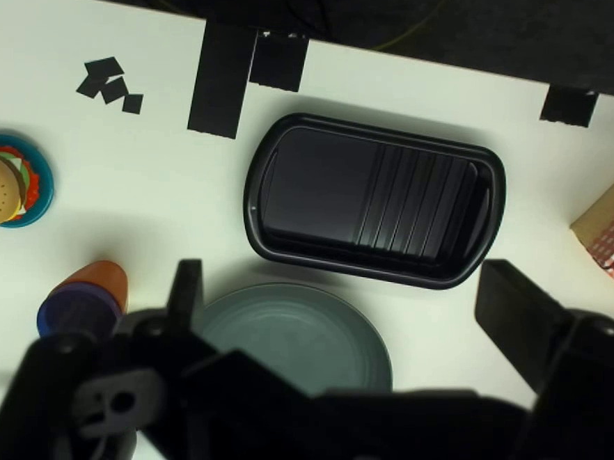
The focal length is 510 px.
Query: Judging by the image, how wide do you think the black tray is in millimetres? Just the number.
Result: 151
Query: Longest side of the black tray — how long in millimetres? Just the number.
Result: 257
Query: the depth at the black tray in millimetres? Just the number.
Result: 531
